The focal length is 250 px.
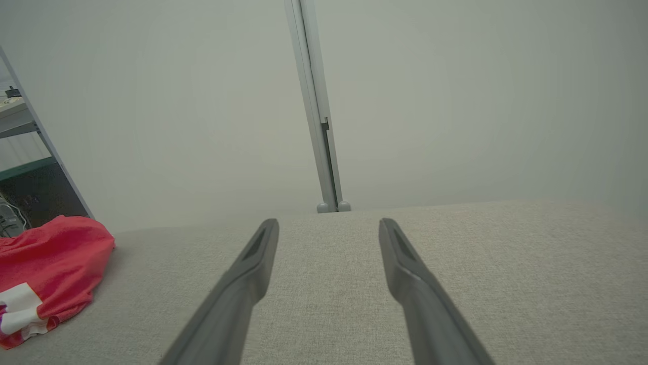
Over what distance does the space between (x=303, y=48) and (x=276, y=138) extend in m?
0.248

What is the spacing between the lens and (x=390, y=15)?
574 mm

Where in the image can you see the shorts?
(46, 264)

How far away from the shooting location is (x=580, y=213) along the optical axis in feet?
1.117

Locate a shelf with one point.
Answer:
(20,167)

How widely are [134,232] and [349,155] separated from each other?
56.8 centimetres

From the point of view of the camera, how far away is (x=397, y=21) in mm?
574

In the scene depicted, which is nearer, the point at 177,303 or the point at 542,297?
the point at 542,297

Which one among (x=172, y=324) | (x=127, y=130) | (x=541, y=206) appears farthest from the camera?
(x=127, y=130)

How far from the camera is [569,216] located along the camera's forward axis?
13.34 inches

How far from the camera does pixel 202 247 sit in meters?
0.407

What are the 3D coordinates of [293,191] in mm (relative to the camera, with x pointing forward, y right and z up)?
(813, -100, 38)

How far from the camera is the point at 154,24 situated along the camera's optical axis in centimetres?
66.1

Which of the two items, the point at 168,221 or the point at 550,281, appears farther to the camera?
the point at 168,221

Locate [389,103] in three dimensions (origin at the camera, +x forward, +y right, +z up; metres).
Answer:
(0.654, 0.171, 0.261)

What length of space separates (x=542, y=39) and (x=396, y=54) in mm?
322

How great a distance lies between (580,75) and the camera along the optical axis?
1.793 feet

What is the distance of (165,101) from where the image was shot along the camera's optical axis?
2.451 feet

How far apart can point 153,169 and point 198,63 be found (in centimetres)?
39.9
